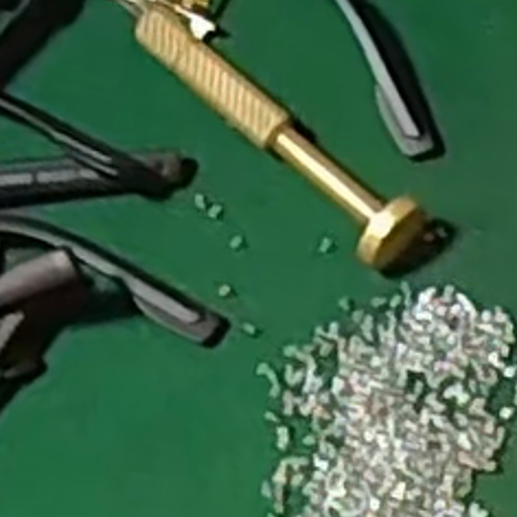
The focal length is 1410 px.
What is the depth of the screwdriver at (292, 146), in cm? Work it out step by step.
Edge pixels: (149, 2), (409, 254)
Physical size across the view ≈ 7.3 cm
Apparent size = √((409 − 149)² + (254 − 2)²) = 362 px
Distance from the camera = focal length × physical size ÷ apparent size = 1410 × 7.3 ÷ 362 = 28.4 cm
